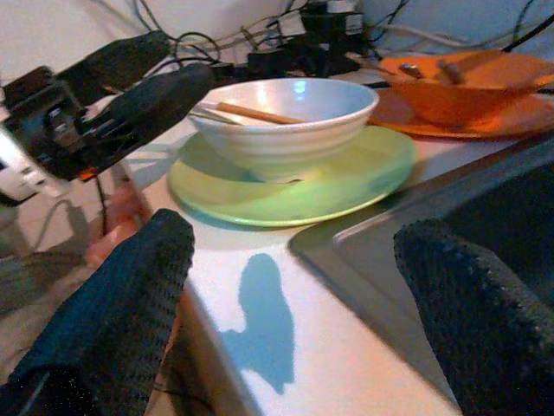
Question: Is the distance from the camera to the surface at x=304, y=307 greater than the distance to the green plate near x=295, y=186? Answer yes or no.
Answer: No

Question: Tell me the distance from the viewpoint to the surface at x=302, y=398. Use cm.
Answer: 14.6 cm

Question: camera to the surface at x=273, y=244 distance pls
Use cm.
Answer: 23.3 cm

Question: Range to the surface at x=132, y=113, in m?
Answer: 0.185 m

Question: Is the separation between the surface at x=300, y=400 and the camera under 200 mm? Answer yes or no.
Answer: Yes

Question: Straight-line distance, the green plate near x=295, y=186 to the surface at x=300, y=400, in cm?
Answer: 16.8 cm

